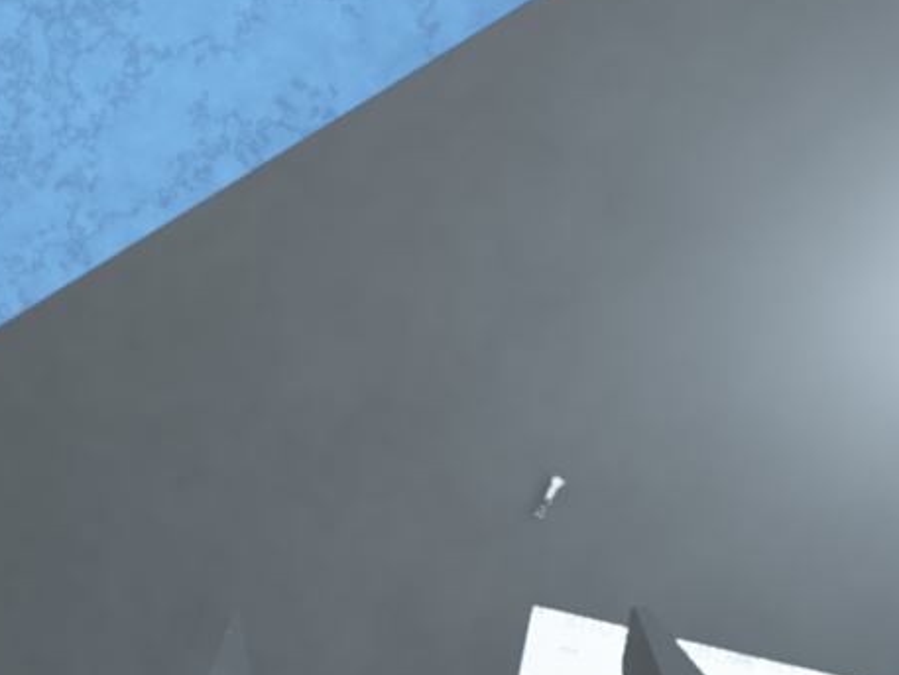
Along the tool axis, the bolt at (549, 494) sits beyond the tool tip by 0.222 meters.
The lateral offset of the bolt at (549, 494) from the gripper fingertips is 0.062 meters right.
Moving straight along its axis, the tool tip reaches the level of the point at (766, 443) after 0.223 meters.
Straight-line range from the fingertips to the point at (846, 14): 0.395 meters.
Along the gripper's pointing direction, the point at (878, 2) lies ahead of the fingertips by 0.323 meters.
